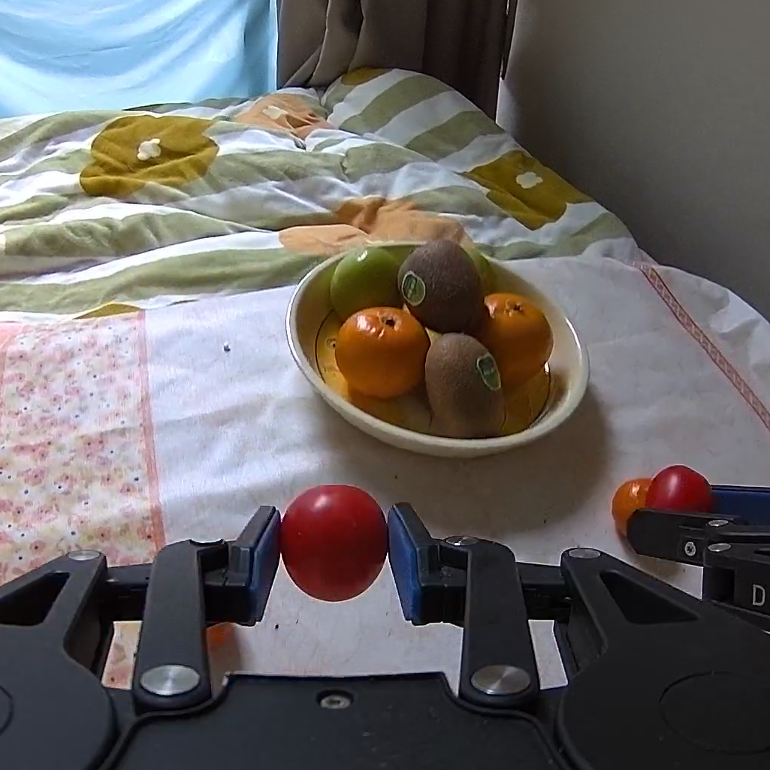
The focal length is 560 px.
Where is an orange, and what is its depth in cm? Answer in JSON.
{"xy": [383, 343], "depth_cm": 32.3}
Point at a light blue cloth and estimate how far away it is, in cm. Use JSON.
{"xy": [141, 1], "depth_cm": 113.6}
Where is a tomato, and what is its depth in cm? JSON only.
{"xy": [333, 529], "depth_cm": 14.2}
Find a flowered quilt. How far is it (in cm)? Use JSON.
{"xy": [28, 218], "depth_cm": 82.4}
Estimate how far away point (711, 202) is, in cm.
84.0
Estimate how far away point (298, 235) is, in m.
0.778
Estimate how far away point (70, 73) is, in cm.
119.7
